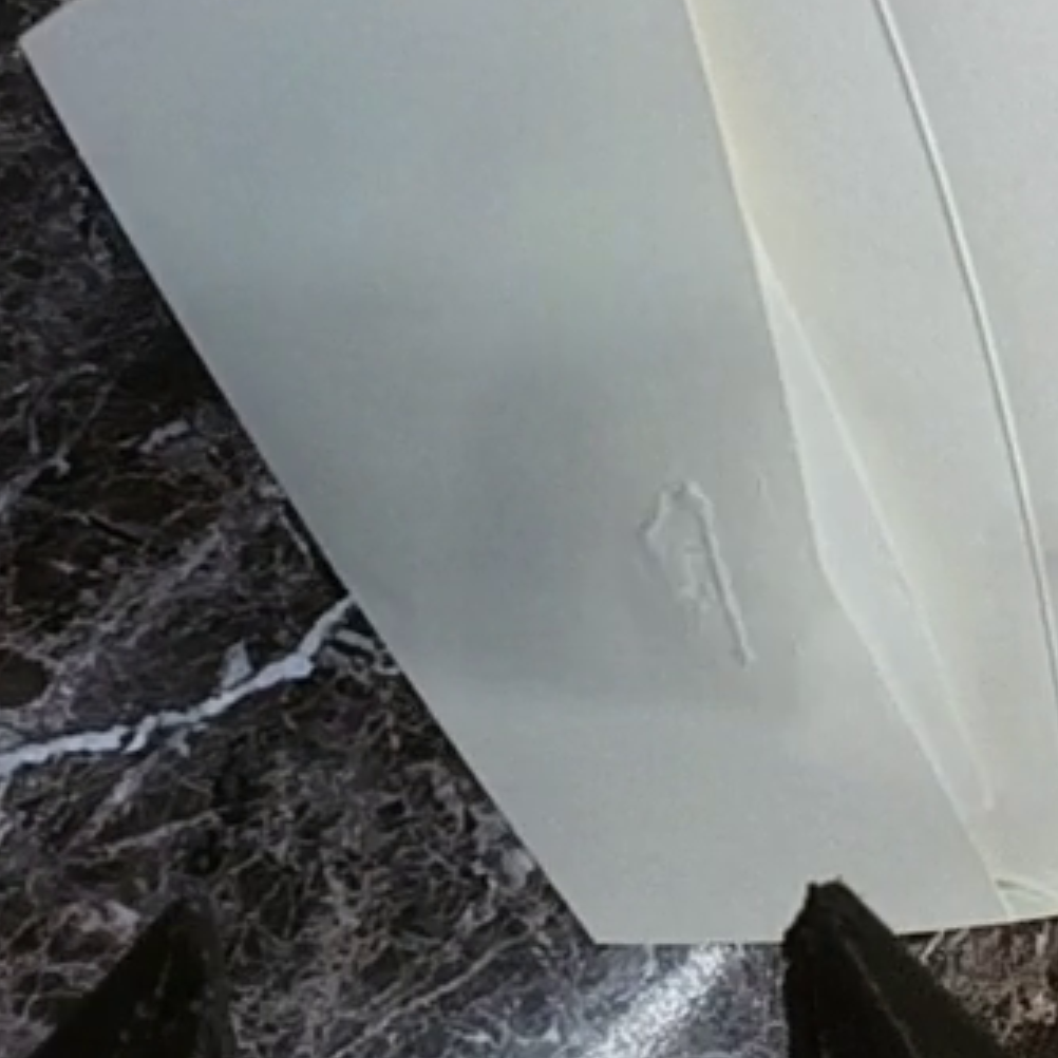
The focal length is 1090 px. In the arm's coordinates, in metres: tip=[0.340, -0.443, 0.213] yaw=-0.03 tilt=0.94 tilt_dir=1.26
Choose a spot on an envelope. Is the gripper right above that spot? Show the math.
Envelope: at (707, 178)
Spot straight below the gripper: (241, 901)
Gap right in the image ≈ 0.021 m
Gap up in the image ≈ 0.082 m
Image right, in the arm's axes = (cos(yaw), sin(yaw)) = (cos(-0.03), sin(-0.03)) = (1.000, -0.030)
Image up, in the arm's axes = (-sin(yaw), cos(yaw)) = (0.030, 1.000)
Move = gap right · image right + gap up · image up = 0.021 · (1.000, -0.030) + 0.082 · (0.030, 1.000) = (0.023, 0.081) m
New position = tip + move = (0.340, -0.443) + (0.023, 0.081) = (0.363, -0.362) m
Distance to move = √(0.023² + 0.081²) = 0.084 m
Lined up (within 0.02 m)? 0.084 ≥ 0.02, so no
